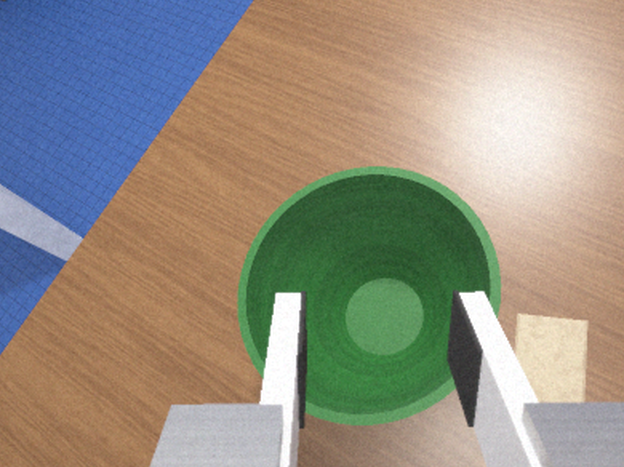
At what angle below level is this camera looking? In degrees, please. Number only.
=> 62
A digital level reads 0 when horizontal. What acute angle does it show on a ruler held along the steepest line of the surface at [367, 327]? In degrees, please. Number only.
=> 0
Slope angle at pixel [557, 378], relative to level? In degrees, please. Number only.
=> 0
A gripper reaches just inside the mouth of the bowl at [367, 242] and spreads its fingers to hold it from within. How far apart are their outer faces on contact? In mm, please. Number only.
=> 86
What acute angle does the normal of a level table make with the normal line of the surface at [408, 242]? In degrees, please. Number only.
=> 52
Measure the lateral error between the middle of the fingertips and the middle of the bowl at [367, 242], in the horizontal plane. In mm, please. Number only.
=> 41
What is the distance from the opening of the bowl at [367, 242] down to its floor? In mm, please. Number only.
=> 42
